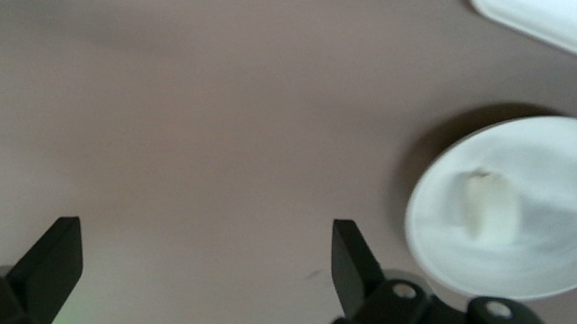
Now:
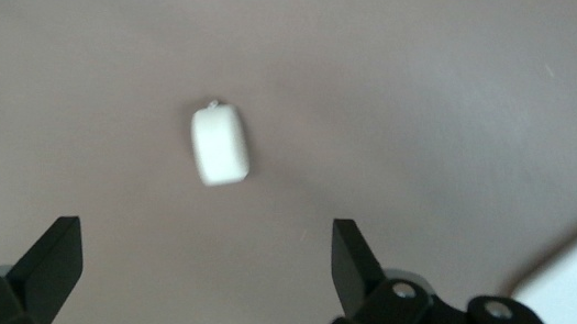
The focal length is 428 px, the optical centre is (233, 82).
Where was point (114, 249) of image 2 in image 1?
[60, 81]
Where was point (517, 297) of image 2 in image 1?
out of view
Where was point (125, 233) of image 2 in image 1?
[61, 60]
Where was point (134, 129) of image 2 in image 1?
out of view
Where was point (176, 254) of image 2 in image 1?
[114, 63]
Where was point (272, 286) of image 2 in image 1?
[215, 63]
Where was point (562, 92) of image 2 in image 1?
out of view
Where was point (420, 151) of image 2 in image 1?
out of view
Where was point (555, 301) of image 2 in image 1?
out of view
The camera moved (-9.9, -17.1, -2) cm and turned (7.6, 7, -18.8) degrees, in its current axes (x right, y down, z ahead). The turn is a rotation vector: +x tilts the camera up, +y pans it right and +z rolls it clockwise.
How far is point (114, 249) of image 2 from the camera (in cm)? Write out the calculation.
Match in image 1: (60, 81)
Lens distortion: small
Without the rotation = (60, 81) rotated by (-7.6, -7, 18.8) degrees = (-3, 71)
Parallax in y = 71 - 249 = -178 px
Pixels from centre = 71 - 82 = -11 px
Depth = (focal length * move down - pixels from centre * move ahead) / parallax = (428 * (-17.1) - (-11) * (-2)) / (-178) = (-7318.8 - 22) / (-178) = -7340.8 / (-178) = 41.2 cm
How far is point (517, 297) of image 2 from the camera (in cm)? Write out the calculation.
Match in image 1: out of view, so can't triangulate
Depth: about 37.5 cm
